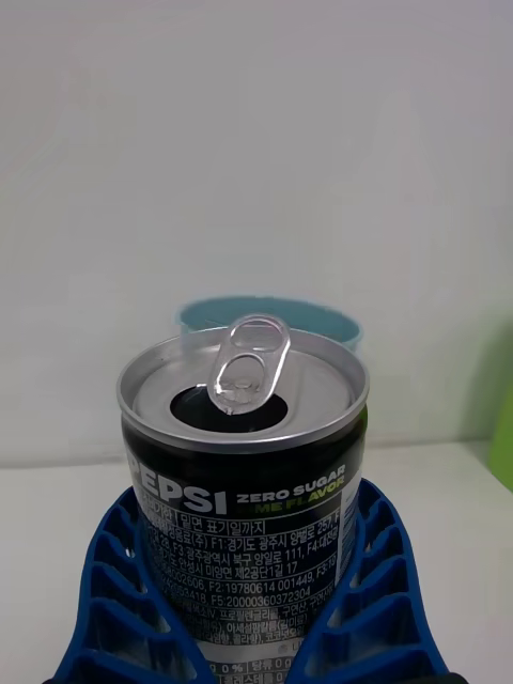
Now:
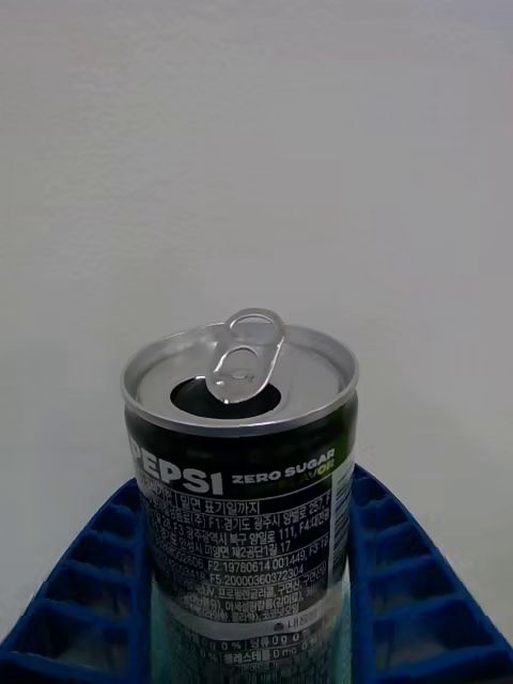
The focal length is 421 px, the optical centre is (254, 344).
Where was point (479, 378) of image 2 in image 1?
[386, 227]
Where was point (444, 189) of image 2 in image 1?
[362, 126]
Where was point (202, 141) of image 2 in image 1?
[259, 98]
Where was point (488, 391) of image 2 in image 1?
[392, 235]
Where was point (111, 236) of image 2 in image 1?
[218, 136]
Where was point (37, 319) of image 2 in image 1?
[182, 173]
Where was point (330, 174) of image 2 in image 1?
[312, 115]
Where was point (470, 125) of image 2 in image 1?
[371, 97]
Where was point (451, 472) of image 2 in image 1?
[376, 285]
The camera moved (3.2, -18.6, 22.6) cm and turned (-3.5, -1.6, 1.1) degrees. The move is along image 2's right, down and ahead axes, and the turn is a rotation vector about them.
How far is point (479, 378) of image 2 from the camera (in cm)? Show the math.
Match in image 1: (386, 227)
Lens distortion: small
Without the rotation = (386, 227) rotated by (3.5, 1.6, -1.1) degrees = (399, 195)
Shift in y = 195 − 378 = -183 px
Pixels from centre = 195 − 344 = -149 px
Depth = (focal length × move down − pixels from centre × move ahead) / shift = (421 × (-18.6) − (-149) × 22.6) / (-183) = (-7830.6 − (-3367.4)) / (-183) = -4463.2 / (-183) = 24.4 cm
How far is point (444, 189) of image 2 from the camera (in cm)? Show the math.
Match in image 1: (362, 126)
Lens distortion: small
Without the rotation = (362, 126) rotated by (3.5, 1.6, -1.1) degrees = (374, 88)
Shift in y = 88 − 189 = -101 px
Pixels from centre = 88 − 344 = -256 px
Depth = (focal length × move down − pixels from centre × move ahead) / shift = (421 × (-18.6) − (-256) × 22.6) / (-101) = (-7830.6 − (-5785.6)) / (-101) = -2045 / (-101) = 20.2 cm
